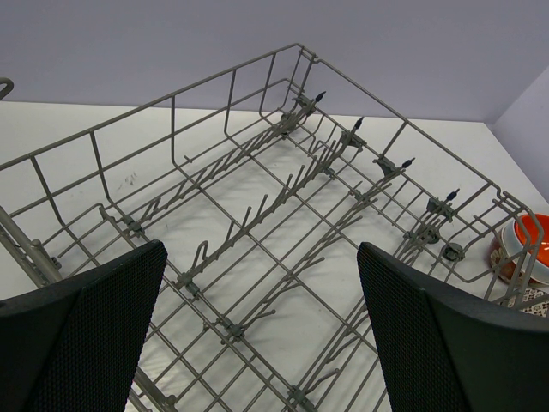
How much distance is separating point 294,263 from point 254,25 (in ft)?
1.251

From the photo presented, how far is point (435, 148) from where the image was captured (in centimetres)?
74.8

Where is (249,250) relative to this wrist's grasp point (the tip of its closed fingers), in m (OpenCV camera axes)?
(-0.028, 0.041, 0.324)

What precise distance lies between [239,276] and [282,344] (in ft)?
0.335

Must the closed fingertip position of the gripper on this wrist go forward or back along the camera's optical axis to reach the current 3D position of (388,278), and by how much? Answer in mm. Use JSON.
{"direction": "back", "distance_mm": 39}

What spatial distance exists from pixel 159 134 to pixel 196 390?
405 millimetres

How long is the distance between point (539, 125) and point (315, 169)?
1.979ft

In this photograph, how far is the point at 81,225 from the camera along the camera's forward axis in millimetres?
445

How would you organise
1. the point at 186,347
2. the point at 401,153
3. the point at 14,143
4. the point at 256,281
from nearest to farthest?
the point at 186,347 → the point at 256,281 → the point at 14,143 → the point at 401,153

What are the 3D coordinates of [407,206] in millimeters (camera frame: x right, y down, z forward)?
(232, -3, 578)

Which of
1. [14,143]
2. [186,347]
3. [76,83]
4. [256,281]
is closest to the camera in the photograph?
[186,347]

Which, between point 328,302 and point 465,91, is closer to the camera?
point 328,302

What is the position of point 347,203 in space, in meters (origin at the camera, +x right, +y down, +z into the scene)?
(0.127, -0.007, 0.574)

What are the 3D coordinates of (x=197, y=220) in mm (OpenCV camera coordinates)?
(-111, 18, 493)

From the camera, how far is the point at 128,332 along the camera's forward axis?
112mm

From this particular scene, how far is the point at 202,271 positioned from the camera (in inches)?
17.36

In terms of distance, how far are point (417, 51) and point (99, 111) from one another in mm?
600

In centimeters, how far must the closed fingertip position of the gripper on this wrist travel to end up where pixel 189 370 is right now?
28.4

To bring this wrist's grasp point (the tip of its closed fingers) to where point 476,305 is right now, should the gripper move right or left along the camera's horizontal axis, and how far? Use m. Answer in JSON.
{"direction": "right", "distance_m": 0.055}

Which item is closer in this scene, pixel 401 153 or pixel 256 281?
pixel 256 281

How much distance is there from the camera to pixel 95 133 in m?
0.546

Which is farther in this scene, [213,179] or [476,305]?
[213,179]

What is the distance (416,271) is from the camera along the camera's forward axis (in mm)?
102

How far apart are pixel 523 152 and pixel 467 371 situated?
96.2 centimetres

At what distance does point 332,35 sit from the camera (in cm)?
57.8

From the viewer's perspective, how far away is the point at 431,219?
60.6cm

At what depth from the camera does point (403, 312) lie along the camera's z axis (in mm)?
97
